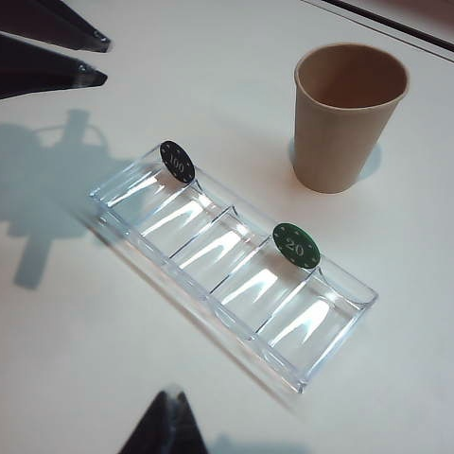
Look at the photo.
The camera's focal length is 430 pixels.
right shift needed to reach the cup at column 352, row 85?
Yes
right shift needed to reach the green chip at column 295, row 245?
Yes
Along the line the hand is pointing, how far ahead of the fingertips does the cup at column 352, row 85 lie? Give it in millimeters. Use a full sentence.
Ignoring sideways offset, the cup at column 352, row 85 is ahead of the fingertips along the tool axis by 268 millimeters.
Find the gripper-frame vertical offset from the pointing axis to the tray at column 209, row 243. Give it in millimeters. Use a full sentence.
The TCP, moving up or down in the tool frame to center on the tray at column 209, row 243, needs to go 101 millimeters down.
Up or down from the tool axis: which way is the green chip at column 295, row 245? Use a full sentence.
In the gripper frame, the vertical direction toward the green chip at column 295, row 245 is down.
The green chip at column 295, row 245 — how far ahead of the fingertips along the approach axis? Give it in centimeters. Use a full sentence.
Depth-wise, along the approach, the green chip at column 295, row 245 lies in front of the fingers by 18 centimeters.
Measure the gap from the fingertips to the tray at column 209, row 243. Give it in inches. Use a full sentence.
The tray at column 209, row 243 lies roughly 9 inches from the fingertips.
